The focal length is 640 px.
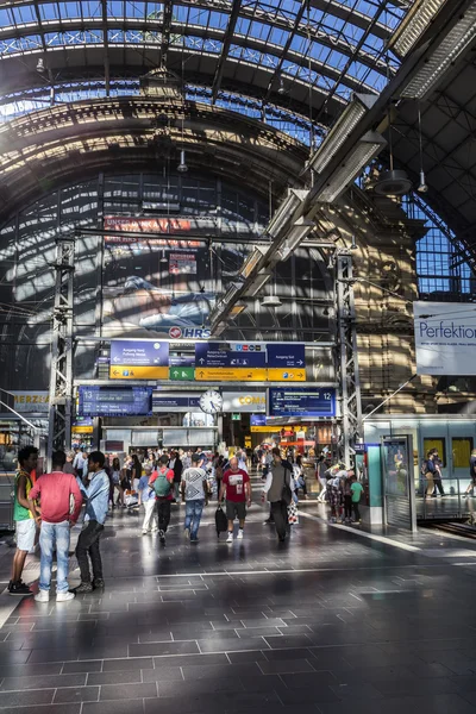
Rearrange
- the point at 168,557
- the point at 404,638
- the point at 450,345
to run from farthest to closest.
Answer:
the point at 450,345, the point at 168,557, the point at 404,638

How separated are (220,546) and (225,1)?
23.6 meters

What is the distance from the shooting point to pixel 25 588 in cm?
816

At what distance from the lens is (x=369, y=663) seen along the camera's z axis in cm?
533

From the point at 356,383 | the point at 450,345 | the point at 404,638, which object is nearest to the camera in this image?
the point at 404,638

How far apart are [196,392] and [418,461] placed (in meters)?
14.2

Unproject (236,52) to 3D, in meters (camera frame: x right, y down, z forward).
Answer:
(-0.09, -14.83, 31.41)

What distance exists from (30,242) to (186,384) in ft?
45.7

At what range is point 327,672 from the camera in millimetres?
5090

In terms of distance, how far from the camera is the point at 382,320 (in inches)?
1224

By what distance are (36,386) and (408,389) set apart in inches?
681

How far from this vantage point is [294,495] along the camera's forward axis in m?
16.9

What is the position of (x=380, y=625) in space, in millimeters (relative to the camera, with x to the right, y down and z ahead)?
(1437, 2712, 6508)

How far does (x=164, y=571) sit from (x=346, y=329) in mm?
14753

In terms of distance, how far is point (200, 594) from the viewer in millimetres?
7996

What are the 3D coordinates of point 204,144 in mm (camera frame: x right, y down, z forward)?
(-1685, -10555, 32000)

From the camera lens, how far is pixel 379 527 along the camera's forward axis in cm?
1473

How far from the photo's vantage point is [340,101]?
107 feet

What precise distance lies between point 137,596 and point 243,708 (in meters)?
3.76

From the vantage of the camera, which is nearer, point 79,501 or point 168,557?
point 79,501

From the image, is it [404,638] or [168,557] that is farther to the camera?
[168,557]

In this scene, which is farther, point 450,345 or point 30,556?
point 450,345

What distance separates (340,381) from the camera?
2286cm
